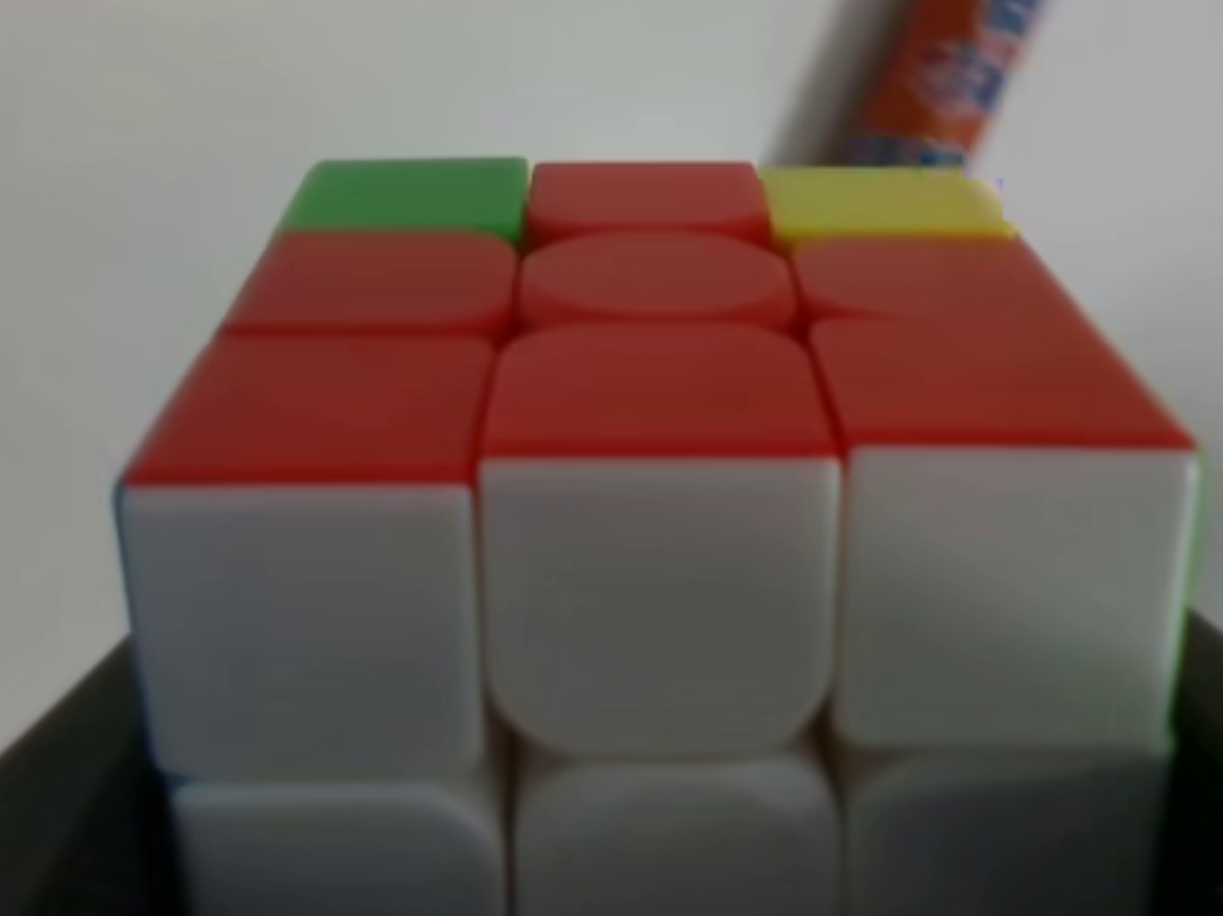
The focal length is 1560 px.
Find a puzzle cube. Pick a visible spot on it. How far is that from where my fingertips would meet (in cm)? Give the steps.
Where the fingertips would meet: pixel (649, 668), depth ~ 12.0 cm
Puzzle cube: pixel (727, 837), depth ~ 8.4 cm
Ahead = object depth - fingertip depth = 8.4 - 12.0 = -3.6 cm
Right of the fingertips ~ 0.3 cm
Down from the fingertips ~ 0.1 cm
Distance = sqrt(ahead**2 + right**2 + down**2) = sqrt((-3.6)**2 + 0.3**2 + 0.1**2) = 3.6 cm
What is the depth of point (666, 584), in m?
0.078
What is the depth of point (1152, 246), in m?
0.410
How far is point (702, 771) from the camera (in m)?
0.083
